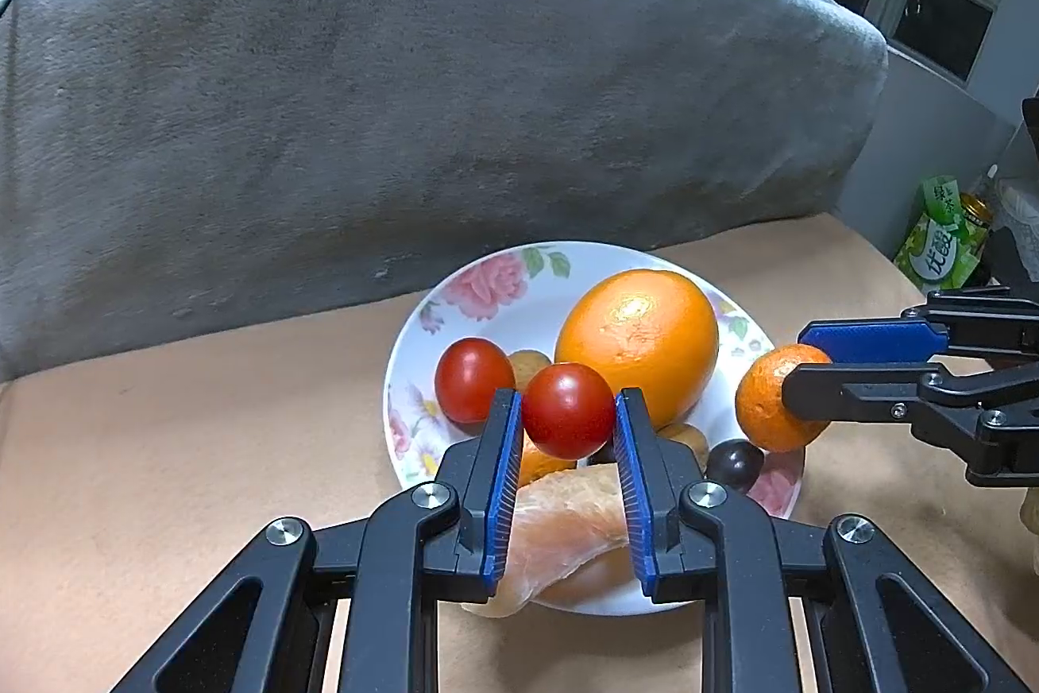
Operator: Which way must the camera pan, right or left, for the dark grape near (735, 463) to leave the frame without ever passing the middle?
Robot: left
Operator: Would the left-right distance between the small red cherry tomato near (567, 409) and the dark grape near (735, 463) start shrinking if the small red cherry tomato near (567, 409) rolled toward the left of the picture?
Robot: no
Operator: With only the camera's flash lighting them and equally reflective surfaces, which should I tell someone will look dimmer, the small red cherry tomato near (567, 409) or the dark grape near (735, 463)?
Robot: the dark grape
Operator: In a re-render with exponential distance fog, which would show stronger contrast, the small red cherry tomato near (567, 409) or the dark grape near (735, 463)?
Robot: the small red cherry tomato
